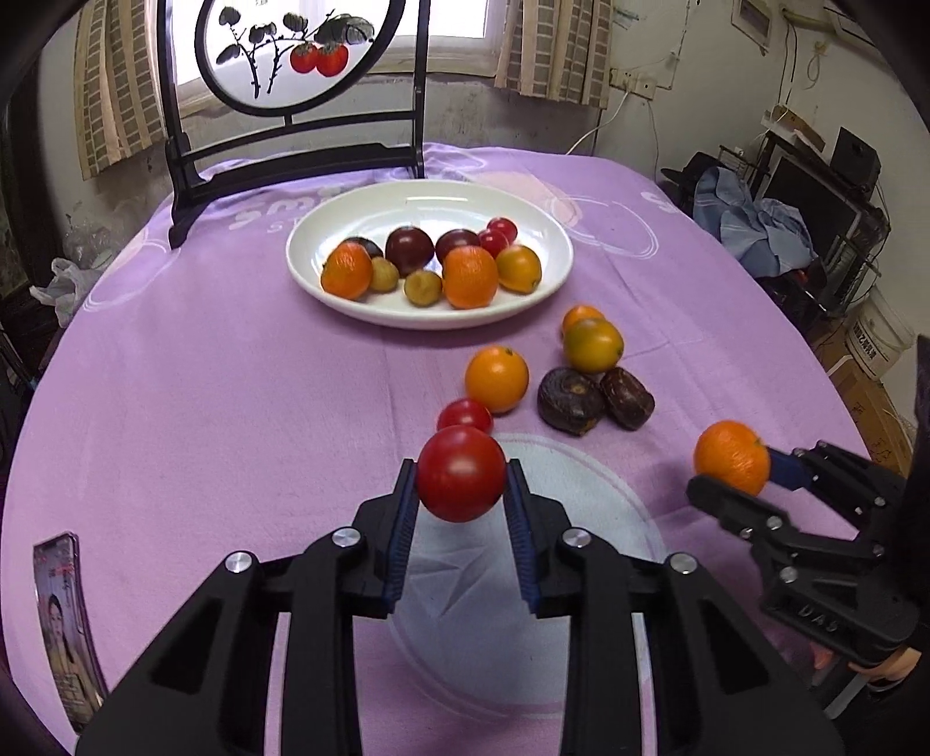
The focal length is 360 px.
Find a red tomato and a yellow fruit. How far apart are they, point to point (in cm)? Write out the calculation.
Red tomato: pixel (460, 466), depth ≈ 10.4 cm
Yellow fruit: pixel (592, 345), depth ≈ 20.8 cm
Difference in the image plane ≈ 9.4 cm
Depth difference = 20.8 − 10.4 = 10.4 cm
Straight-line distance = √(difference in the image plane² + depth difference²) = √(9.4² + 10.4²) = 14.0 cm
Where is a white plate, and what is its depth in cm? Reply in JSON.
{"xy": [372, 211], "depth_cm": 34.9}
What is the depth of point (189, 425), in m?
0.190
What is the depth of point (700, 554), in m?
0.164
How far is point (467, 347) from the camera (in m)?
0.251
